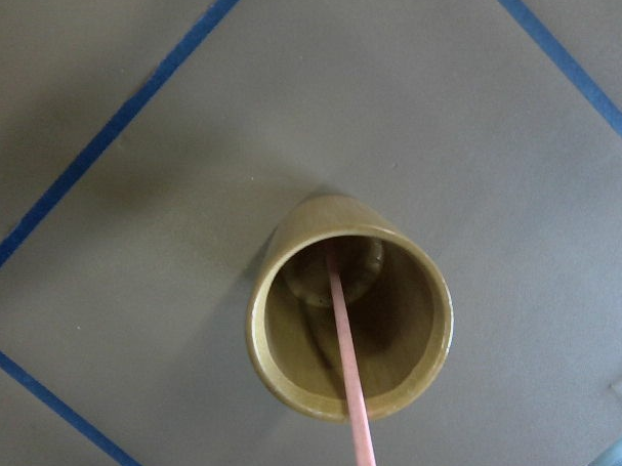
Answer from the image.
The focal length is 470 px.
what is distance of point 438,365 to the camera Relative to the camera, point 438,365 sits at a depth of 19.8 cm.
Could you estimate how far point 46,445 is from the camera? Point 46,445 sits 33.2 cm from the camera.
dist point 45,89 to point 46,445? As the crow flies, point 45,89 to point 46,445 is 24.2 cm.
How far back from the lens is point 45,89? In this image, the depth of point 45,89 is roughly 29.2 cm.
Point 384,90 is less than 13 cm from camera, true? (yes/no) no
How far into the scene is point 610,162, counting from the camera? Point 610,162 lies at roughly 30.6 cm from the camera.
